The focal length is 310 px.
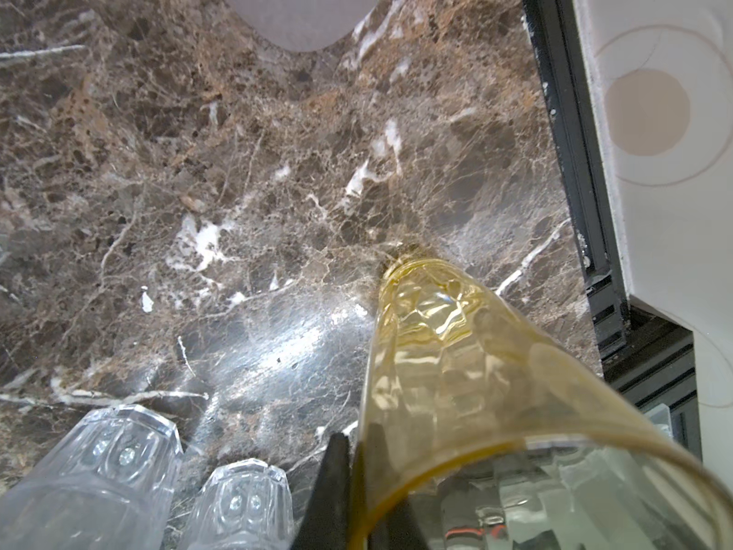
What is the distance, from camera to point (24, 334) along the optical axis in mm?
164

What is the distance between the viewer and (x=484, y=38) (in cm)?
16.3

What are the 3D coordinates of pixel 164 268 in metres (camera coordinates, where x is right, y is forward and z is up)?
(-0.112, 0.168, 0.004)

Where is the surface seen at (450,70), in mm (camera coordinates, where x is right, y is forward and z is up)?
(45, 165, 103)

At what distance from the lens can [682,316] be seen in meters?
0.275

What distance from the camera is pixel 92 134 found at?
0.467 feet

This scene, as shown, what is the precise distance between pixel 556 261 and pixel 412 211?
11.4cm

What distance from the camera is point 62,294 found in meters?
0.162

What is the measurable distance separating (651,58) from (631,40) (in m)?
0.017

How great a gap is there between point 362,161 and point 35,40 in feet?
0.492

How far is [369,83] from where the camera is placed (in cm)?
15.9

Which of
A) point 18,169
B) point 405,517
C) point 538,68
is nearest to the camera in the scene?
point 405,517

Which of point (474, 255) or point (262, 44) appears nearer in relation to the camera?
point (262, 44)

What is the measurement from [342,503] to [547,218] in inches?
8.05

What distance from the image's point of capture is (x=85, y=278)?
0.161 m

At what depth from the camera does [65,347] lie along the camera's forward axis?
0.171 meters

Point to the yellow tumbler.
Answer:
(453, 362)

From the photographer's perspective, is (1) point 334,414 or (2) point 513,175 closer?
(2) point 513,175
